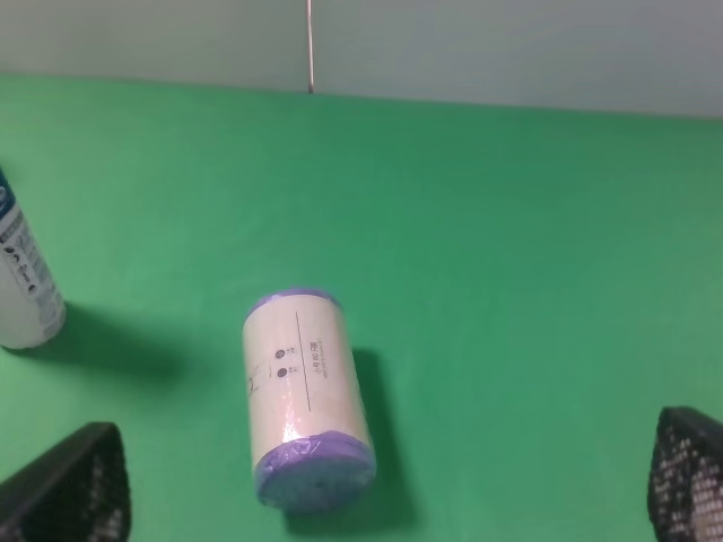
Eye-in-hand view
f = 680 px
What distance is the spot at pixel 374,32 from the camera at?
Estimated at 63.9 centimetres.
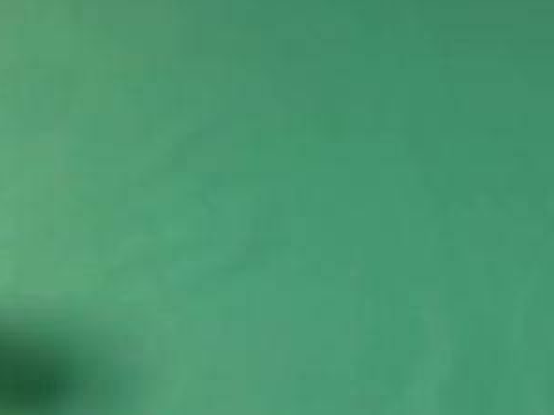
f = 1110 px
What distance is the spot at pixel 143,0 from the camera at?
Estimated at 63.3 centimetres.
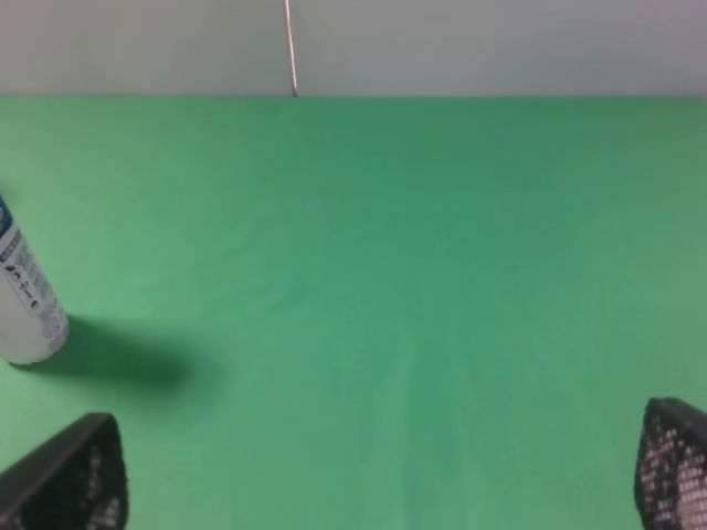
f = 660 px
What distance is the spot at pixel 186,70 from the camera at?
Estimated at 66.5 centimetres.
